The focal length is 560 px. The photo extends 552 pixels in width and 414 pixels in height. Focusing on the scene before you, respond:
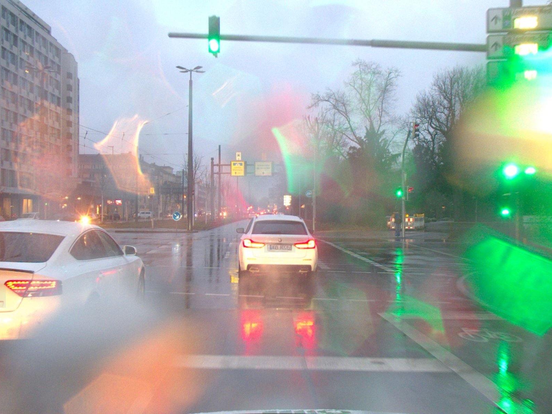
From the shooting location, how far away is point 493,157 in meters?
12.3

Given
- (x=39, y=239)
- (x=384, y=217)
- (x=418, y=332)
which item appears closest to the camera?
(x=39, y=239)

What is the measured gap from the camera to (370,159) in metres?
59.5

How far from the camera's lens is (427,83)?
1281 centimetres

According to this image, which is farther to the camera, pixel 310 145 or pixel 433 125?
pixel 310 145

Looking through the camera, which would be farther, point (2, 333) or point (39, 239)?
point (39, 239)

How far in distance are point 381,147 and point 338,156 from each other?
26.0 ft

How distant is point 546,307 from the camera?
9.60 m

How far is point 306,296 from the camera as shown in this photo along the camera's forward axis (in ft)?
39.7

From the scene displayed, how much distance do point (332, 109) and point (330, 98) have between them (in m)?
1.33

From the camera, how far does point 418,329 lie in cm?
773

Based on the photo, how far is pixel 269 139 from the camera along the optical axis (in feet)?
213

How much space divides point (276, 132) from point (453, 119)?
52.7m

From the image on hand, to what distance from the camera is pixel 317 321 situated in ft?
39.2

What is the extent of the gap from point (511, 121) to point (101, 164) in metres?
53.8

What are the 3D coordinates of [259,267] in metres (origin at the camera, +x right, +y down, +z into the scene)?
(-0.35, 1.25, 12.02)

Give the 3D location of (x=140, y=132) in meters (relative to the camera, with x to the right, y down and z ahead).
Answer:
(-10.68, -5.62, 44.00)

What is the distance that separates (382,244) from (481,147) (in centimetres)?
3827

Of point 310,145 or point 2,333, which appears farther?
point 310,145

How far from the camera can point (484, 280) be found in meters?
12.9

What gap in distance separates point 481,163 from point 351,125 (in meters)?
55.9

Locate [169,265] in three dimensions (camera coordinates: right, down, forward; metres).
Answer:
(-7.69, 4.06, 40.37)

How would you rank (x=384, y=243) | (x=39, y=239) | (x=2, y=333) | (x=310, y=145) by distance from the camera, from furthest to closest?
(x=310, y=145), (x=384, y=243), (x=39, y=239), (x=2, y=333)
